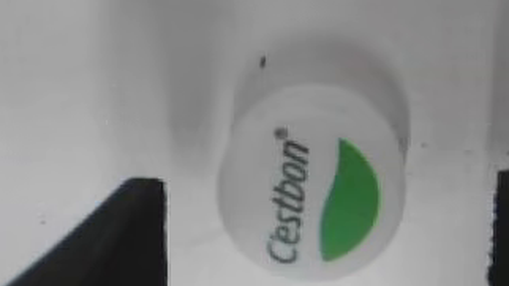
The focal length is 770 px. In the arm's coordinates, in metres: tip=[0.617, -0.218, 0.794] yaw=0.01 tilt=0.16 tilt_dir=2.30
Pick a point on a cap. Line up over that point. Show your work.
Cap: at (312, 173)
Spot straight below the gripper: (333, 218)
Gap right in the image ~ -0.004 m
Gap up in the image ~ 0.008 m
Image right, in the arm's axes = (cos(yaw), sin(yaw)) = (cos(0.01), sin(0.01)) = (1.000, 0.010)
Image up, in the arm's axes = (-sin(yaw), cos(yaw)) = (-0.010, 1.000)
Move = gap right * image right + gap up * image up = -0.004 * (1.000, 0.010) + 0.008 * (-0.010, 1.000) = (-0.004, 0.008) m
New position = tip + move = (0.617, -0.218) + (-0.004, 0.008) = (0.613, -0.210) m
Distance to move = sqrt((-0.004)**2 + 0.008**2) = 0.009 m
Already lined up (within 0.02 m)? 0.009 < 0.02, so yes
